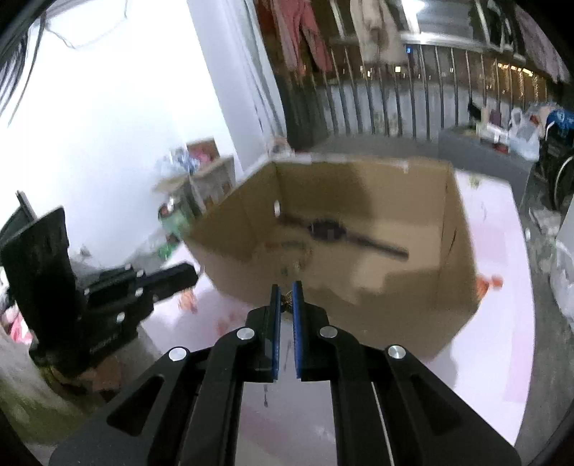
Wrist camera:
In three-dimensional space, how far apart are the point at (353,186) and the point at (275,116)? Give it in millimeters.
1264mm

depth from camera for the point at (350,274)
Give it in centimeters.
29cm

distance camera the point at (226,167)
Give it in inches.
56in

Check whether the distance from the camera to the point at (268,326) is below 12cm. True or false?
True

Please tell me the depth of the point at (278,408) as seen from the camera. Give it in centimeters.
18cm

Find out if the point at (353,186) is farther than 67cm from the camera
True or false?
False

